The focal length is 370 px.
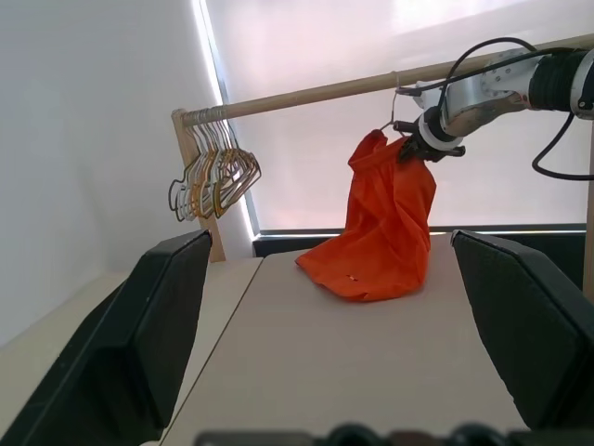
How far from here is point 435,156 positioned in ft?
1.812

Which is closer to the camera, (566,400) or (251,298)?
(566,400)

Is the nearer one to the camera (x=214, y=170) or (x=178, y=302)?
(x=178, y=302)

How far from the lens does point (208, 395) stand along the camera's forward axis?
42.8cm

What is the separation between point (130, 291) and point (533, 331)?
0.078m

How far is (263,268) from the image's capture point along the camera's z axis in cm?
75.3

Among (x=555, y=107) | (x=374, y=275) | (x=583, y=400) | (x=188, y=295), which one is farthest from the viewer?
(x=374, y=275)

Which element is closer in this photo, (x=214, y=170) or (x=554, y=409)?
(x=554, y=409)

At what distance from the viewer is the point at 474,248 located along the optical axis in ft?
0.311

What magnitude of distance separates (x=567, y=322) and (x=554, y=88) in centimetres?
40.1

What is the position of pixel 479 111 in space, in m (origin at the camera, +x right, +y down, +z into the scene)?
(0.218, -0.135, 0.434)

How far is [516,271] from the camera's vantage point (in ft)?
0.249

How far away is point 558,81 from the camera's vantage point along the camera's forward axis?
362mm

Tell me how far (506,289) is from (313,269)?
59.3 centimetres

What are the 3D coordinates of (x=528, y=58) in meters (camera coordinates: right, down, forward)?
(0.246, -0.176, 0.383)

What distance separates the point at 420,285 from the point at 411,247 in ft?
0.218

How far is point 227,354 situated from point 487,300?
46.2 centimetres

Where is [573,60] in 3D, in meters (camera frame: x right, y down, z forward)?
(0.270, -0.160, 0.353)

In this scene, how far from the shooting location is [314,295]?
60.2 cm

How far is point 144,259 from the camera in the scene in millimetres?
78

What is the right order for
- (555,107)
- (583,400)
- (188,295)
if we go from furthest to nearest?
(555,107)
(188,295)
(583,400)

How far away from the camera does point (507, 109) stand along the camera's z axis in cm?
41.7

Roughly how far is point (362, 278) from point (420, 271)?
92 mm
